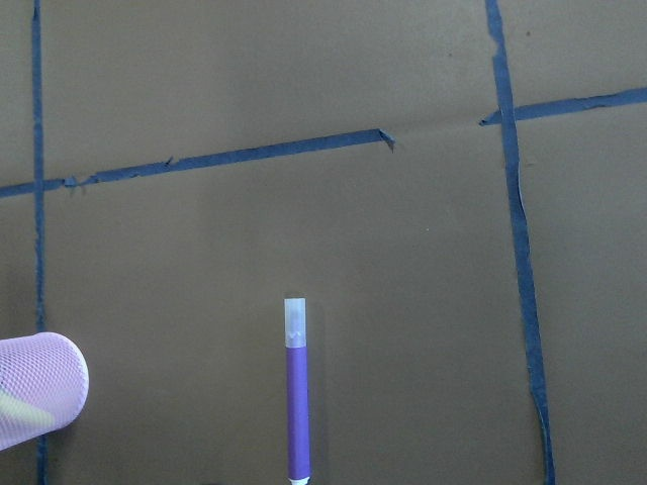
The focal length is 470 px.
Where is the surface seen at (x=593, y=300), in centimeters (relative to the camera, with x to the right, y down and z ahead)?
(17.9, 4.0, 31.0)

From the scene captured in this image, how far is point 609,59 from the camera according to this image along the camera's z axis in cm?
32.1

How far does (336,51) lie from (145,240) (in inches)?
8.63

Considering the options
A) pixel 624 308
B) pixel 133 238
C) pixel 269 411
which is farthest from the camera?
pixel 133 238

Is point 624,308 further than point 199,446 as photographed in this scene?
No

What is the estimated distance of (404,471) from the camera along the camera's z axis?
0.328 m

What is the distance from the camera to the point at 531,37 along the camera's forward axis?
0.334 meters

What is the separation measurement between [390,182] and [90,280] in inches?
10.46

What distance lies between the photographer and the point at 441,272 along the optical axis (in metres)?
0.334

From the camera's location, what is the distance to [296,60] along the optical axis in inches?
14.69

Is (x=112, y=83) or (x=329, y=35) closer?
(x=329, y=35)

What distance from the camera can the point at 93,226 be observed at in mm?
403

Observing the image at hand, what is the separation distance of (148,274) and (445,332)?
0.241 m

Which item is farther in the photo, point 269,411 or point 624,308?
point 269,411

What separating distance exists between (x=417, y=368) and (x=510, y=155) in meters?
0.165

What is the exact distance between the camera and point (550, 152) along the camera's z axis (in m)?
0.324

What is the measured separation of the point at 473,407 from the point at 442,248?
0.368 feet

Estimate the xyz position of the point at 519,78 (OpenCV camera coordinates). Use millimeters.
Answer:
(139, -116, 333)

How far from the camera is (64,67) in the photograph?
1.389ft

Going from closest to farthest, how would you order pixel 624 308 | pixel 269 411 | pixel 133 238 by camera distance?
1. pixel 624 308
2. pixel 269 411
3. pixel 133 238

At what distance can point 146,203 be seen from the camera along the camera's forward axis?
39.3cm

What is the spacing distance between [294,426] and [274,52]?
0.290m

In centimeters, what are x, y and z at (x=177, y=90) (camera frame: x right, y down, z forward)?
(-12.4, -12.7, 39.5)
